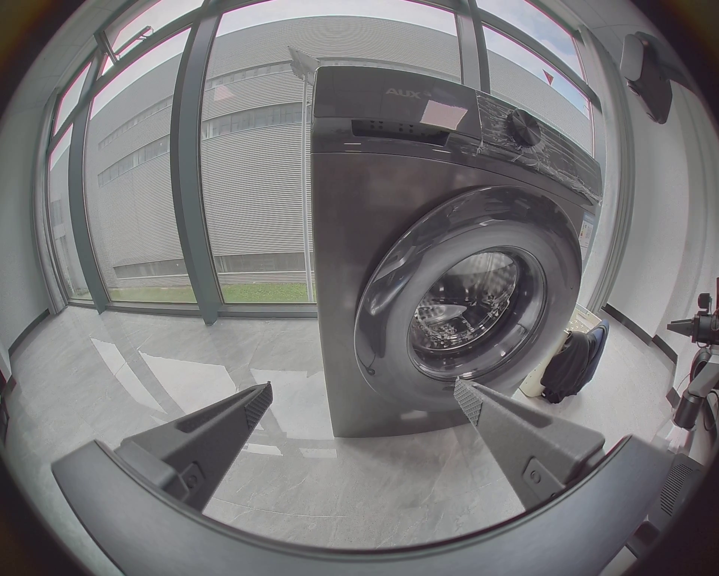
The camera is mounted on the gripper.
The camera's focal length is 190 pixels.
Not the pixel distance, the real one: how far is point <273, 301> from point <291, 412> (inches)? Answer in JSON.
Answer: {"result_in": 27.7}
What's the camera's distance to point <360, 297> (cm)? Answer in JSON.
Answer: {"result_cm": 29.1}
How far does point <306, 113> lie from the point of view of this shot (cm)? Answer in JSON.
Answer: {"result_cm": 69.9}
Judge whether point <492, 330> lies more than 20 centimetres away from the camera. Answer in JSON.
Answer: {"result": true}
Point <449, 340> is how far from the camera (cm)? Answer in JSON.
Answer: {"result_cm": 44.1}
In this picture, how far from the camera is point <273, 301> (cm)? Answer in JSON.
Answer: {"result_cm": 112.9}
